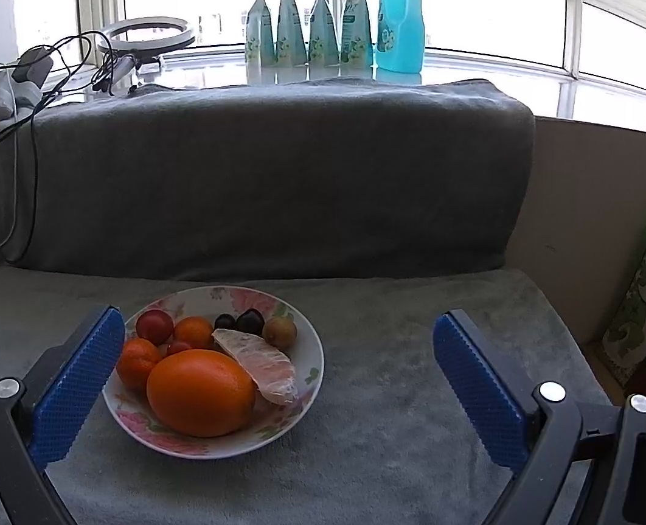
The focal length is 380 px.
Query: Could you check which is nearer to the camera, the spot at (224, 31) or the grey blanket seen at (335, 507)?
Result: grey blanket seen at (335, 507)
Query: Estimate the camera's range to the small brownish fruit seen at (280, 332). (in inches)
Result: 11.7
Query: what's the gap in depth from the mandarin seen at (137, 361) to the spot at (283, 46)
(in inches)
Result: 15.0
